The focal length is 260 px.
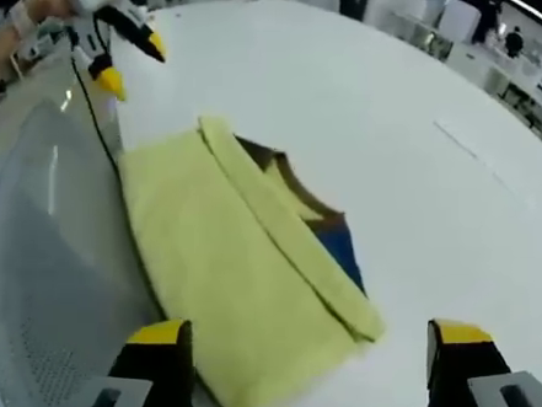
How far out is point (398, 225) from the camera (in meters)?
0.301

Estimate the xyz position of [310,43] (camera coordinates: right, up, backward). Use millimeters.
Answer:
(109, 517, -722)

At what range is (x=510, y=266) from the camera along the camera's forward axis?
0.259 m

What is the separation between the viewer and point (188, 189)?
0.313m

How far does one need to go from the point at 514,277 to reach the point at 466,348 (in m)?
0.342

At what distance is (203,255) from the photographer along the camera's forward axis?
26.0cm

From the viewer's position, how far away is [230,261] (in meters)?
0.258

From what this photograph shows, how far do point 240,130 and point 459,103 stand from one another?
2.104ft

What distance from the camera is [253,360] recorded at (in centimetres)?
19.7

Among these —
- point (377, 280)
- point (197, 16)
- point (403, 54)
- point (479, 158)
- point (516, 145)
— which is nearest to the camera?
point (377, 280)

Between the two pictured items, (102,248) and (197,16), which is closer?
(102,248)

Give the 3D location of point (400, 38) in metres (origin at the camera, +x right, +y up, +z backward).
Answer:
(1.438, 1.983, -2.354)

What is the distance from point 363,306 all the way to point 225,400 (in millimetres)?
158

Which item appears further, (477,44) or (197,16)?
(477,44)

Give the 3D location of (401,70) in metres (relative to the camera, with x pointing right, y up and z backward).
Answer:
(0.390, 0.422, -0.663)

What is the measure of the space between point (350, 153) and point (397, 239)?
15.7 centimetres

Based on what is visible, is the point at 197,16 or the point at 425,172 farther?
the point at 197,16

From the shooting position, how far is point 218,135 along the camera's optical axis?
0.374 m

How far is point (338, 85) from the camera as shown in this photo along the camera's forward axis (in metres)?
0.530

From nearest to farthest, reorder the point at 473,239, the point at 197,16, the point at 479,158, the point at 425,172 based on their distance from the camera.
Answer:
the point at 473,239
the point at 425,172
the point at 479,158
the point at 197,16

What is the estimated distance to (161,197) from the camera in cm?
30.3

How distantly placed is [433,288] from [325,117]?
330 mm

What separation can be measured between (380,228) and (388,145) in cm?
17.9
